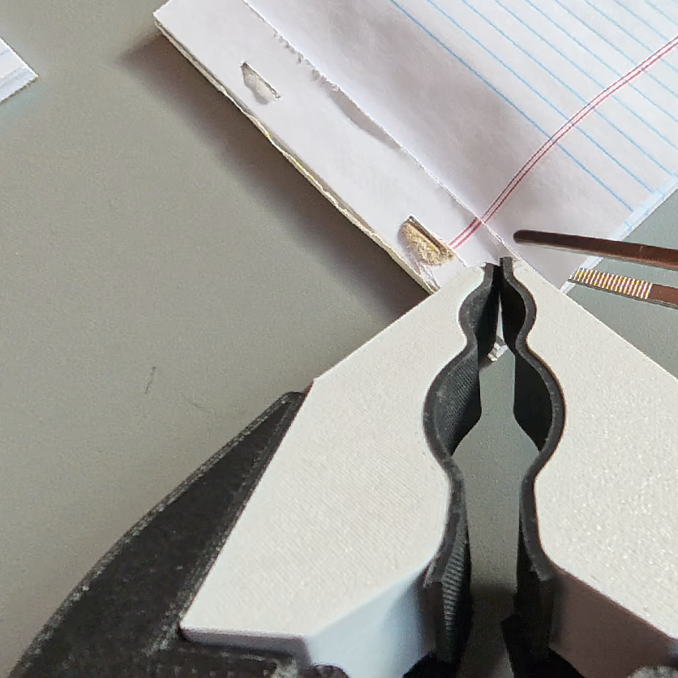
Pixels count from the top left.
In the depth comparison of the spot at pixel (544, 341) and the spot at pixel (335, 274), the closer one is the spot at pixel (544, 341).
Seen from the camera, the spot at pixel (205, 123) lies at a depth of 0.183 metres.
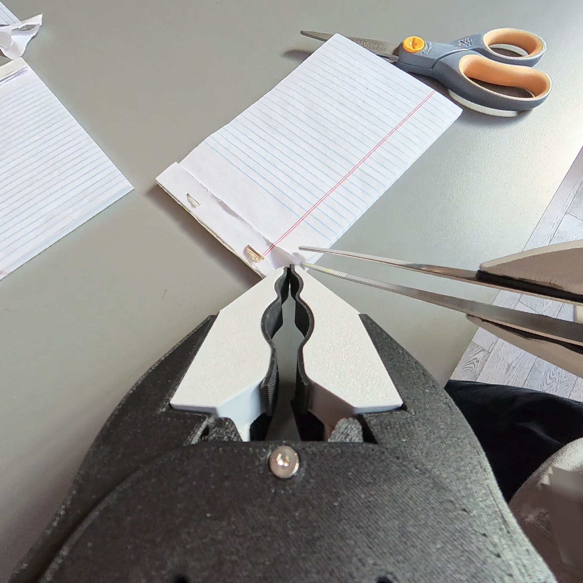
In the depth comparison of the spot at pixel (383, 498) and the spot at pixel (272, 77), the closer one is the spot at pixel (383, 498).
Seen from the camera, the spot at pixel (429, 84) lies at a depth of 0.206 metres.
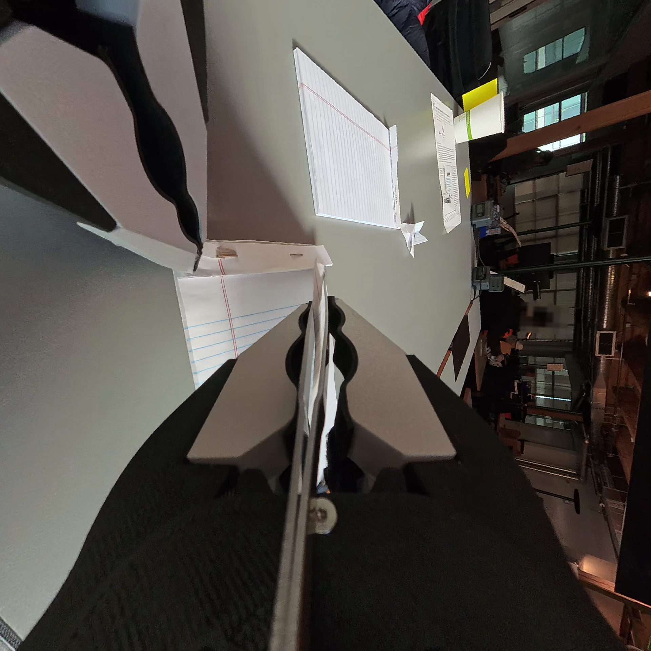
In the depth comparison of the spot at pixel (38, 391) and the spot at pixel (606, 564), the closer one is the spot at pixel (38, 391).
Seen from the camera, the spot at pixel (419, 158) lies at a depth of 0.491 metres.
